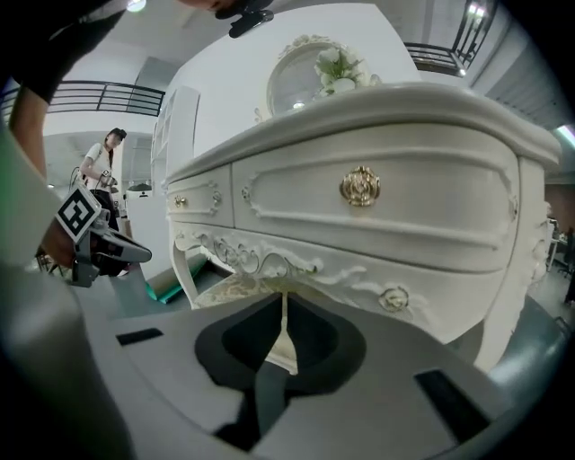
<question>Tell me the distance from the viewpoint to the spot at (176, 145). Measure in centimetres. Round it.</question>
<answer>Approximately 85 centimetres</answer>
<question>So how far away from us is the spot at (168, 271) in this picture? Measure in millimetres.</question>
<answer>Approximately 901 millimetres</answer>
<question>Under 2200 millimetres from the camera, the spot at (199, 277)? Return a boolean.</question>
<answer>True</answer>
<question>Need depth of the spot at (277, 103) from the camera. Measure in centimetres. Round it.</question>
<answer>Approximately 51 centimetres</answer>
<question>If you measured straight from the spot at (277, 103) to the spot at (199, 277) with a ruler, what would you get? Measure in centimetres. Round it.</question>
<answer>Approximately 139 centimetres</answer>
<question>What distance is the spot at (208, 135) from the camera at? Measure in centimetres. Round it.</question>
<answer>Approximately 80 centimetres</answer>
